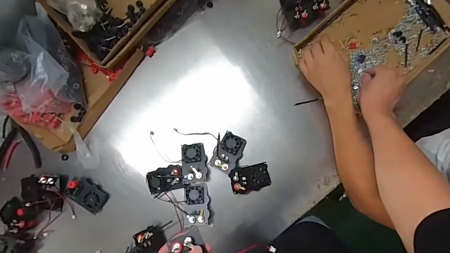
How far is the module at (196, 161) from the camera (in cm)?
55.1
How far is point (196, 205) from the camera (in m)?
0.524
